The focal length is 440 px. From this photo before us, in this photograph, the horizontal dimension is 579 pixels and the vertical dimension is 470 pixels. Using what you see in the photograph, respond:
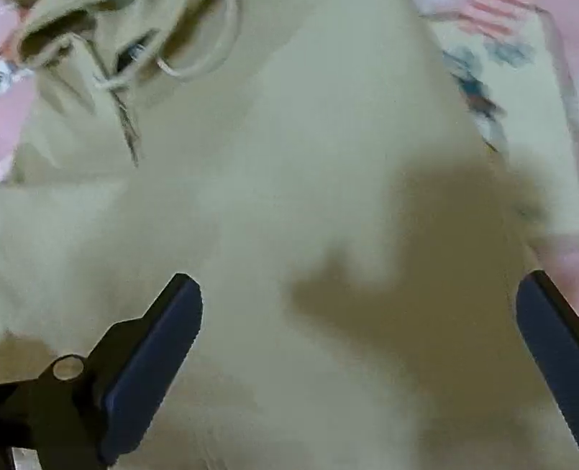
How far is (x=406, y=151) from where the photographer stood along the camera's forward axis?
11.12 inches

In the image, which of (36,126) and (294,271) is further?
(36,126)

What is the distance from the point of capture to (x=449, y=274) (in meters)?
0.262

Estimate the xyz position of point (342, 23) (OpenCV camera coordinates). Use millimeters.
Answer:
(38, -162, 312)

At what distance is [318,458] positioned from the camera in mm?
275

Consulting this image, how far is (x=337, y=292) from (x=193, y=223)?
123 mm

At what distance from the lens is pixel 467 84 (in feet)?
0.916

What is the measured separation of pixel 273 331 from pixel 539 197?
0.197 metres

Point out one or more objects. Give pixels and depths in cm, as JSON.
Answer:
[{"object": "hoodie", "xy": [277, 185], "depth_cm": 31.3}]

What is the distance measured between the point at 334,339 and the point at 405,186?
0.110 meters

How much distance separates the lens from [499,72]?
0.882 feet

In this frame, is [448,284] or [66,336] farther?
[66,336]

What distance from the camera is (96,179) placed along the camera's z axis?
14.68 inches

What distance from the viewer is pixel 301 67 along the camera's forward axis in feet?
1.049

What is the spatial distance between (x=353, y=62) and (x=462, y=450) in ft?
0.922

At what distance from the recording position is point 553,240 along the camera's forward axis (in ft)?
0.793

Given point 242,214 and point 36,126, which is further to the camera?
point 36,126

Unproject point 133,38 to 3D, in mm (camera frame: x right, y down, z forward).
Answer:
(-161, -186, 389)
